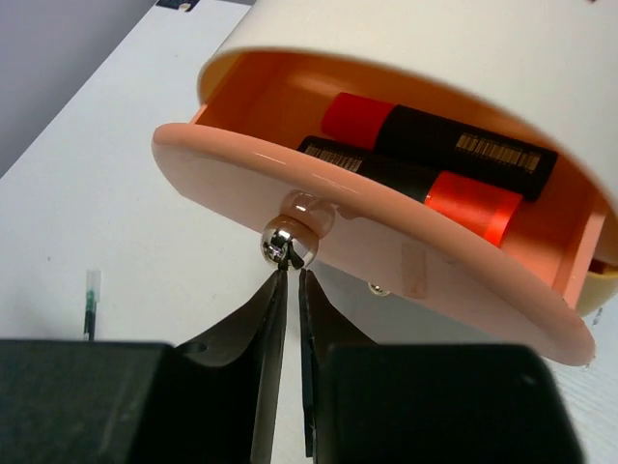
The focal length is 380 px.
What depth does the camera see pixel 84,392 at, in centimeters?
Around 3 cm.
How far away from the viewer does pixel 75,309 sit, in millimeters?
Around 462 mm.
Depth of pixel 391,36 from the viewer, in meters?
Around 0.12 m.
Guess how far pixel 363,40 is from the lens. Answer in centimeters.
Around 12 cm.
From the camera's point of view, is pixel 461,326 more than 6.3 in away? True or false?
True.
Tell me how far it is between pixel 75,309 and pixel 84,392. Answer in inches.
Around 20 in.
